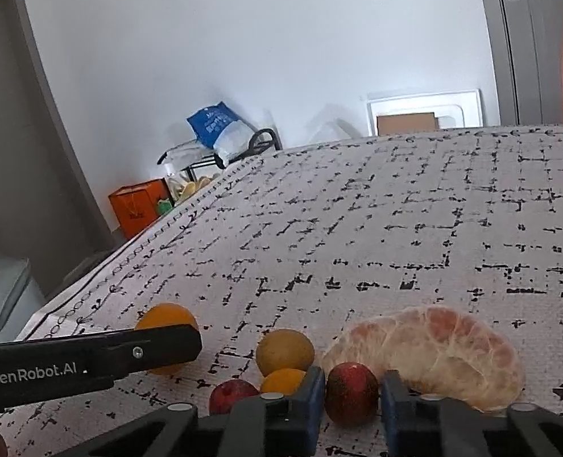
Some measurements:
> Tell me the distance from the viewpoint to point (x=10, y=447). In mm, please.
202 millimeters
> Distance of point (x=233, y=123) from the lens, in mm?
1949 millimeters
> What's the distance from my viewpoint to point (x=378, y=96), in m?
1.676 meters
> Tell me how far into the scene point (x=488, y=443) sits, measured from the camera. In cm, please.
7.2 centimeters
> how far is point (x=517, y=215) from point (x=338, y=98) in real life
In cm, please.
161.9 centimeters
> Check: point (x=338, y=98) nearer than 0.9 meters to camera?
no
